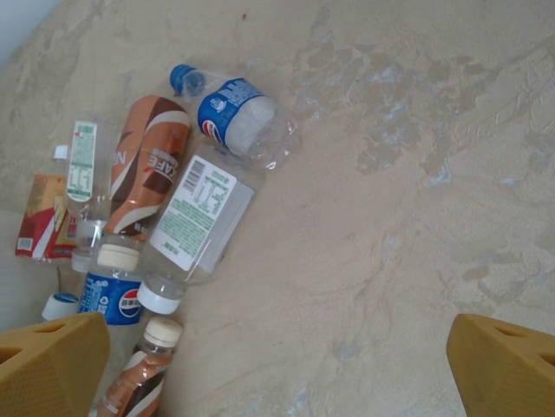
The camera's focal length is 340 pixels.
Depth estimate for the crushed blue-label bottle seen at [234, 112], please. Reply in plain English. The depth of the crushed blue-label bottle seen at [234, 112] is 0.29 metres.
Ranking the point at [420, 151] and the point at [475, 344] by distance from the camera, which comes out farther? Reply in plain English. Of the point at [420, 151] and the point at [475, 344], the camera is farther from the point at [420, 151].
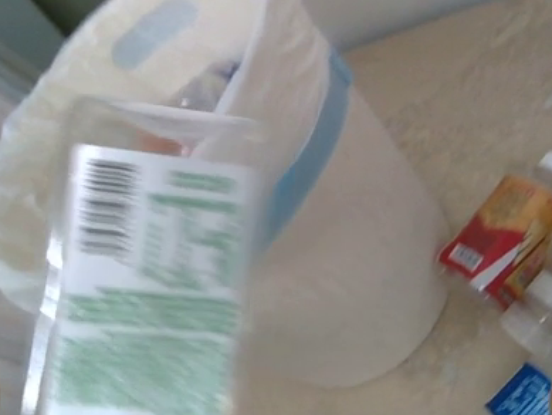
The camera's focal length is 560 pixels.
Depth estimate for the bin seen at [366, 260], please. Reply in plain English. The depth of the bin seen at [366, 260] is 0.37 metres.
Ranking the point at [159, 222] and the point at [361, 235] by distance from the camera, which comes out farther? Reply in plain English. Of the point at [159, 222] and the point at [361, 235], the camera is farther from the point at [361, 235].
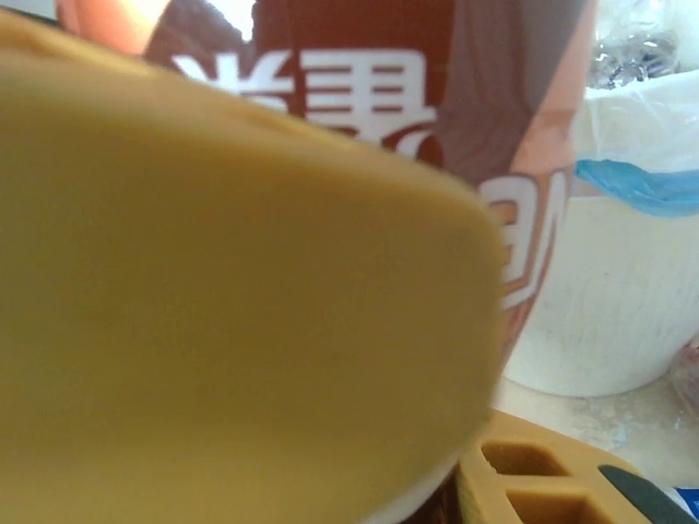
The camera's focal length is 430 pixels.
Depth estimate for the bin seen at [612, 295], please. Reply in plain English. The depth of the bin seen at [612, 295] is 0.26 metres.
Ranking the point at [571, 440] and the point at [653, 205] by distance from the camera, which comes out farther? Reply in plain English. Of the point at [571, 440] and the point at [653, 205], the camera is farther from the point at [653, 205].
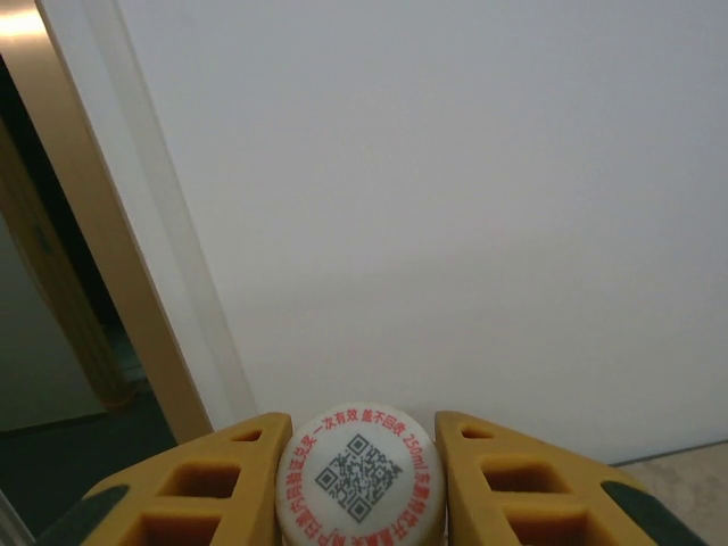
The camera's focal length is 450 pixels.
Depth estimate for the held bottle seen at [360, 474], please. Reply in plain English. The depth of the held bottle seen at [360, 474] is 0.07 metres.
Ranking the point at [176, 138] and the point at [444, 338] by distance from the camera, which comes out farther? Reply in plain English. Of the point at [176, 138] and the point at [444, 338], the camera is farther from the point at [444, 338].
